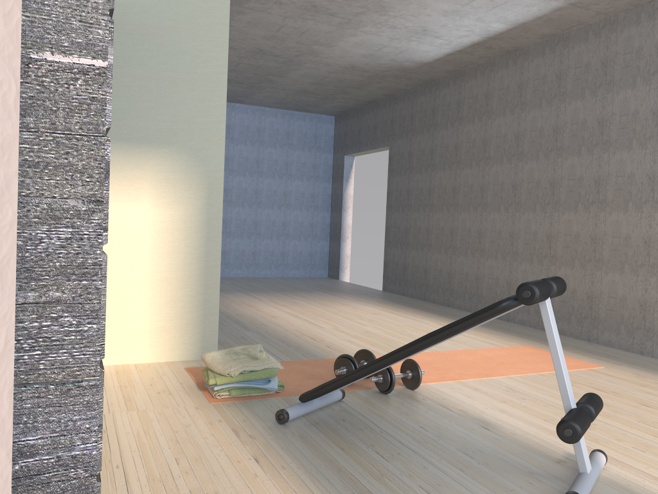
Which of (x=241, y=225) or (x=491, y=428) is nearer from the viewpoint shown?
(x=491, y=428)

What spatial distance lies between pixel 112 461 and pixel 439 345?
2909 millimetres

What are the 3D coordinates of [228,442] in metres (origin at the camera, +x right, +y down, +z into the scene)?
(-0.42, 0.81, 2.36)

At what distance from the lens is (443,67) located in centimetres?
654

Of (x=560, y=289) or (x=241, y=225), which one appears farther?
(x=241, y=225)

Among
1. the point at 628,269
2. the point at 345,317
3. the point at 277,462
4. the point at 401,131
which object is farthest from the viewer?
the point at 401,131

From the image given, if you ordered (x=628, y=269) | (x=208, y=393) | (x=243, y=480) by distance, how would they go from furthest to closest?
1. (x=628, y=269)
2. (x=208, y=393)
3. (x=243, y=480)

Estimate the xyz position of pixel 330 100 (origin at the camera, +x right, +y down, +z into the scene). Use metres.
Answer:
(0.02, -2.19, 8.54)

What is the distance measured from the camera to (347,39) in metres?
5.69

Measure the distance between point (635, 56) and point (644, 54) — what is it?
0.24 feet

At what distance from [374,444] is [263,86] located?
6317 mm

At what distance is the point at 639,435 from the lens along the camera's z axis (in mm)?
2663

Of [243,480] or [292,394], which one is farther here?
[292,394]

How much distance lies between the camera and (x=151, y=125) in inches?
138

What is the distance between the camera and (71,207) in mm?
602

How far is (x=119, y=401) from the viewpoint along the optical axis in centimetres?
283

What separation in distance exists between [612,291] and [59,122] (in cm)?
492

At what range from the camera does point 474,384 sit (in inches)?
134

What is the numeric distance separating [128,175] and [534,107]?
3957 millimetres

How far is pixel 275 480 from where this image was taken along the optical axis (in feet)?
6.68

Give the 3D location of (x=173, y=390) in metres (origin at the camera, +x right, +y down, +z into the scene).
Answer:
(-0.83, 0.76, 3.04)

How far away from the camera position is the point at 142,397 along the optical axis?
2892mm

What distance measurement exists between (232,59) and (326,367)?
4285 mm
